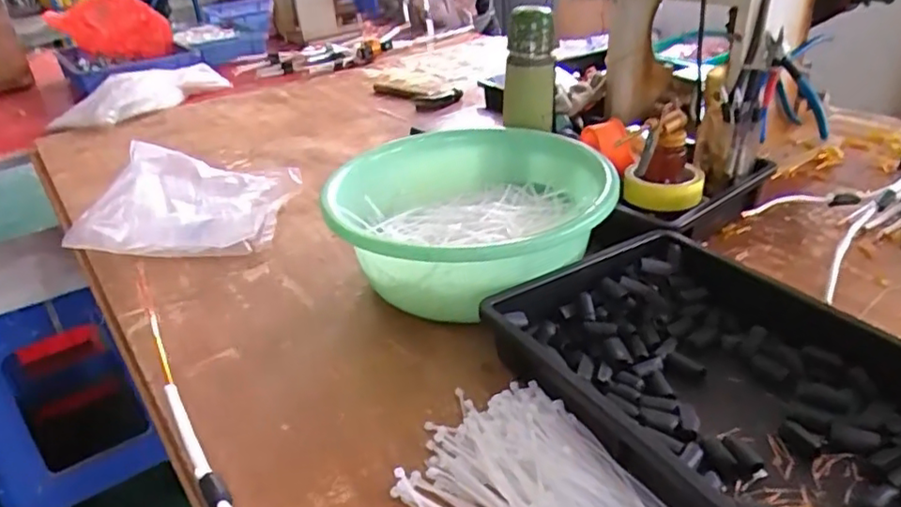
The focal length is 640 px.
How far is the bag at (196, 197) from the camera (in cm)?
85.9
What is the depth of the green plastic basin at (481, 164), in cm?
70.9
